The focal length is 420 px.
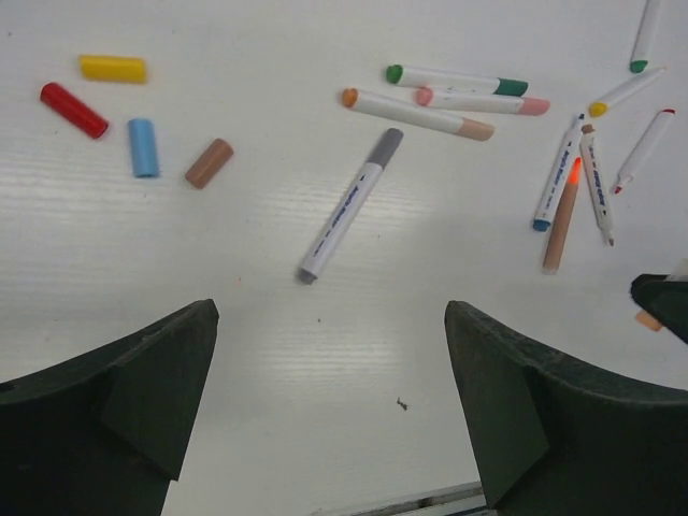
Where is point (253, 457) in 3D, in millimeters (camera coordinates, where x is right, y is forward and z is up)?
(-60, 265, -123)

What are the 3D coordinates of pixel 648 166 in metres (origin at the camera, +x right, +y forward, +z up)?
(0.295, 0.407, 0.096)

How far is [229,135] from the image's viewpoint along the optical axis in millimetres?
251

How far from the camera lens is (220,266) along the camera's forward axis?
25.2cm

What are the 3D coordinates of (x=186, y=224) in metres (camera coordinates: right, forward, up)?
(-0.093, 0.244, 0.023)

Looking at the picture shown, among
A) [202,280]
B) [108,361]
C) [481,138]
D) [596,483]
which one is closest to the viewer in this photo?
[596,483]

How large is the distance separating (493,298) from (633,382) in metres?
0.267

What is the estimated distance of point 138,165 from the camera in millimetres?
227

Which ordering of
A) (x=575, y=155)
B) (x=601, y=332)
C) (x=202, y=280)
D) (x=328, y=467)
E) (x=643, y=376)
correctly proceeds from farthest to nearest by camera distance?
(x=643, y=376), (x=601, y=332), (x=575, y=155), (x=328, y=467), (x=202, y=280)

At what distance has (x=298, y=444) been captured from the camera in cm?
27.7

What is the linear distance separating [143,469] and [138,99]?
20.4 centimetres

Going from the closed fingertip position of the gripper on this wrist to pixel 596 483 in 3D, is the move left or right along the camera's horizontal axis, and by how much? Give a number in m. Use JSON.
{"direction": "right", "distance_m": 0.044}

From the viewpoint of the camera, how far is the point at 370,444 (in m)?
0.298

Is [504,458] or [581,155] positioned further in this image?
[581,155]

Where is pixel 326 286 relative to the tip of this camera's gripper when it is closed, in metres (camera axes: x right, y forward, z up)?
(-0.008, 0.130, 0.001)

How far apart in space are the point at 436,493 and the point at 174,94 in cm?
34.4

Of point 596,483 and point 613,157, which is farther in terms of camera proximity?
point 613,157

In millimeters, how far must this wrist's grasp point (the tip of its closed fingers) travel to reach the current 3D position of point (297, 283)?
125

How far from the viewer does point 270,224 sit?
263 mm

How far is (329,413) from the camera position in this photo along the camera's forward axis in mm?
285

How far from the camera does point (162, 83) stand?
23.5 centimetres

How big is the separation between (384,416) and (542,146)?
0.254m

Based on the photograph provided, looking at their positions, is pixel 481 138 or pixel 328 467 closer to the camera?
pixel 328 467

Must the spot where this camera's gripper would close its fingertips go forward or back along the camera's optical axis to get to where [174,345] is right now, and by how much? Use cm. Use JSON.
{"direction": "back", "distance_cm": 3.4}

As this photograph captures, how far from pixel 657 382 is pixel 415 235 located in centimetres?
32.8

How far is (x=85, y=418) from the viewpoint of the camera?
3.02 inches

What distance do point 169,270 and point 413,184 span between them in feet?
0.568
